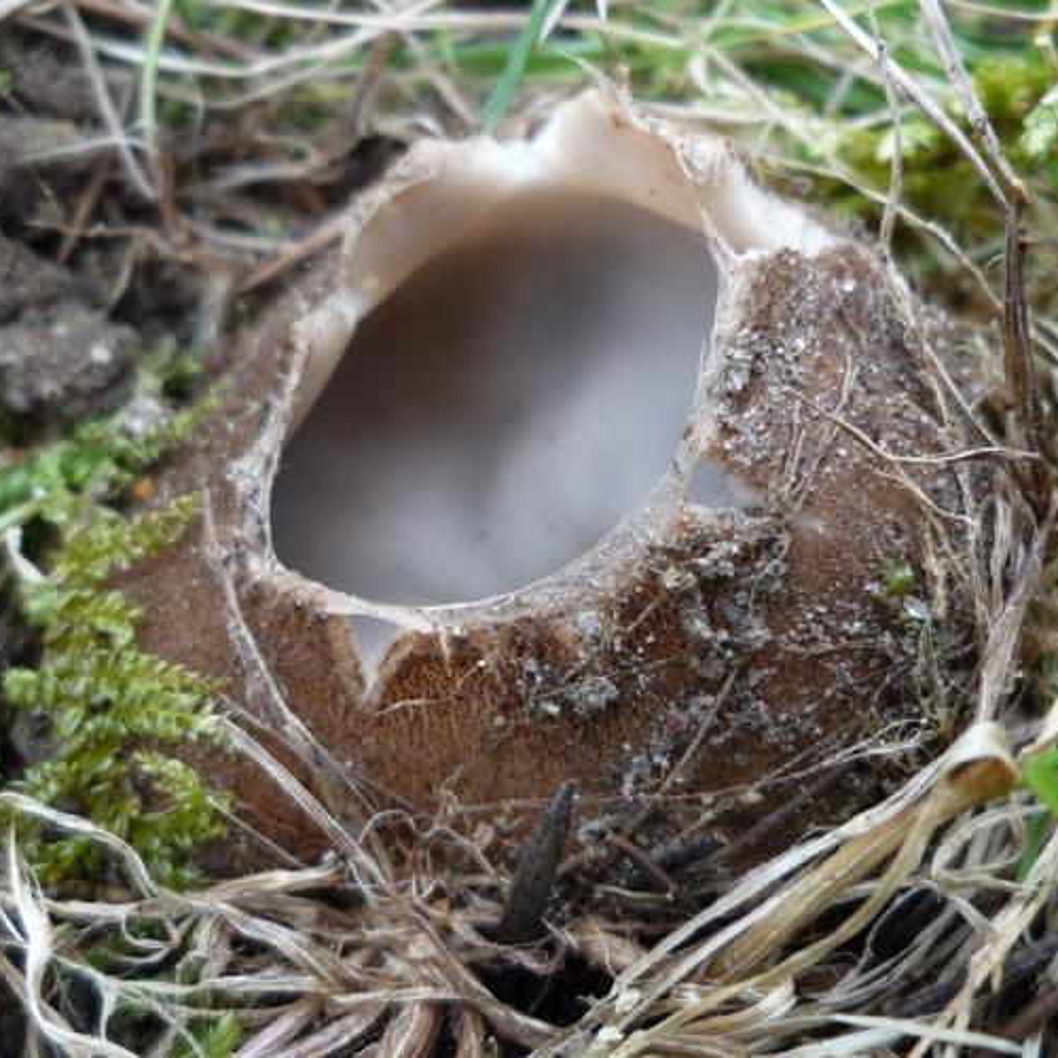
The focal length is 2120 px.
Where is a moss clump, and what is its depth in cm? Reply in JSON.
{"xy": [117, 707], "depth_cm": 10.2}
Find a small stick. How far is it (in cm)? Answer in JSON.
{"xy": [538, 872], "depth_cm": 9.3}
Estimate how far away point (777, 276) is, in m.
0.10
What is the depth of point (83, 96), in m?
0.12
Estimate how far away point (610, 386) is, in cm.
11.7
